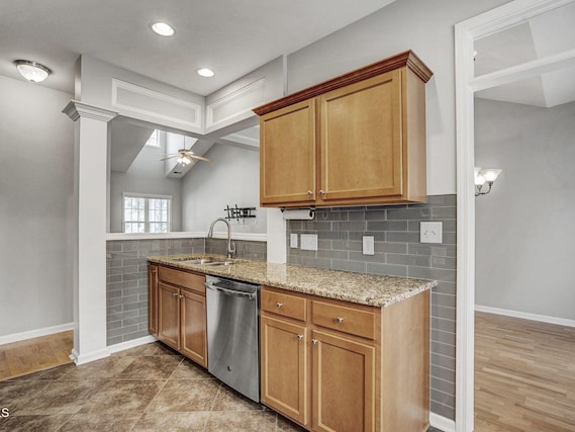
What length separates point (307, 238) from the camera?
105 inches

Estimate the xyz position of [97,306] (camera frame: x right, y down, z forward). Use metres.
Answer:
(-1.79, 0.85, 3.07)

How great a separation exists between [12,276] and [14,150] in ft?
4.49

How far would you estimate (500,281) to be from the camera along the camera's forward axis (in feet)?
14.6

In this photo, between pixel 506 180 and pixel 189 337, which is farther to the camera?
pixel 506 180

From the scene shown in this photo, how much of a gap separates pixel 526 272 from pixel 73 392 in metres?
5.23

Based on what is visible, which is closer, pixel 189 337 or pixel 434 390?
pixel 434 390

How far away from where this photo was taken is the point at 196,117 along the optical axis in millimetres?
3811

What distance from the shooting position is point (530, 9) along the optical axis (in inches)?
65.5

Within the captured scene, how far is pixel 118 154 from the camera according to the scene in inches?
266

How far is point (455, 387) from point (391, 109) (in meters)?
1.69

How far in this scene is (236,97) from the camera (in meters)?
3.41

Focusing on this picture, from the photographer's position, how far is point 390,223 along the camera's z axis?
7.08 ft

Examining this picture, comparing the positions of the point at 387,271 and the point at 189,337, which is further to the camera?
the point at 189,337

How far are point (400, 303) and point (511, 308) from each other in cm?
382

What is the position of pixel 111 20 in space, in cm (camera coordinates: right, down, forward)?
(-135, -150, 249)

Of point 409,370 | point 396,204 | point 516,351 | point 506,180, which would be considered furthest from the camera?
point 506,180

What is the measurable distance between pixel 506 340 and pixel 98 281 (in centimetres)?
428

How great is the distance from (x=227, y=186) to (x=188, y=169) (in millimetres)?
1853

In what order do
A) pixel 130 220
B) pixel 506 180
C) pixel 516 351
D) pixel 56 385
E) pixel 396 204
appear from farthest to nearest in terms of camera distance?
pixel 130 220 → pixel 506 180 → pixel 516 351 → pixel 56 385 → pixel 396 204

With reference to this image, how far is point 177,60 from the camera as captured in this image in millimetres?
3057

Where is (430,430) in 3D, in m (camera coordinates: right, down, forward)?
(0.88, 1.31, 1.91)

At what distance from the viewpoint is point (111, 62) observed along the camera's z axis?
3.11m
